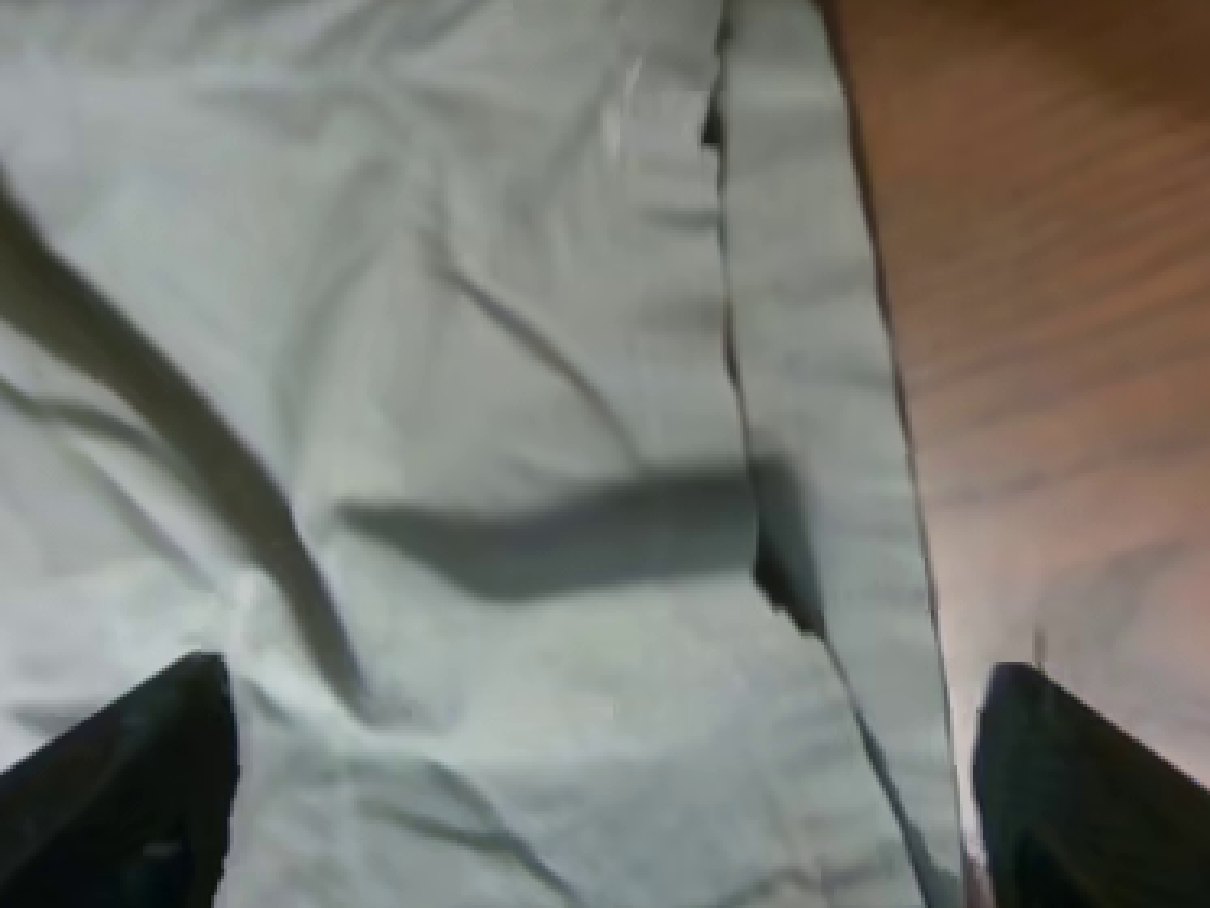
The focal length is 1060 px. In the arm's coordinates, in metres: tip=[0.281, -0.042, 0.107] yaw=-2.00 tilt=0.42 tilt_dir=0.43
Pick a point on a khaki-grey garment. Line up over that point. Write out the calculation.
Khaki-grey garment: pixel (267, 319)
Going straight down, the gripper lands at: (803, 444)
Offset right in the image: about -0.124 m
Offset up in the image: about 0.019 m
Image right, in the arm's axes = (cos(yaw), sin(yaw)) = (cos(-2.00), sin(-2.00)) = (-0.416, -0.909)
Image up, in the arm's axes = (-sin(yaw), cos(yaw)) = (0.909, -0.416)
Move = offset right * image right + offset up * image up = -0.124 * (-0.416, -0.909) + 0.019 * (0.909, -0.416) = (0.069, 0.105) m
New position = tip + move = (0.281, -0.042) + (0.069, 0.105) = (0.350, 0.063) m
Length of the move = sqrt(0.069^2 + 0.105^2) = 0.126 m
Lined up to begin with (within 0.02 m)? 0.126 >= 0.02, so no
